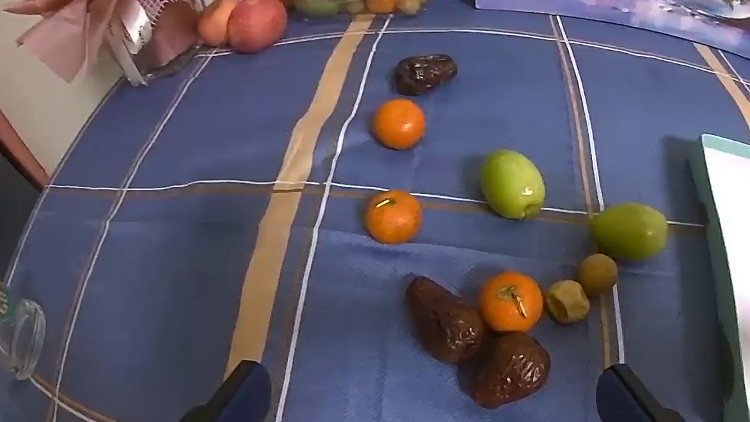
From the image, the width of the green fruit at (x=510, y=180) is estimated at forty millimetres.
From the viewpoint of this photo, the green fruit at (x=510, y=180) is two hundred thirty-seven millimetres away.
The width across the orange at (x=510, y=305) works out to thirty-five millimetres.
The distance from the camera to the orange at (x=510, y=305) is two hundred two millimetres.
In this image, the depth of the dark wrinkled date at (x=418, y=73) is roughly three hundred seven millimetres.
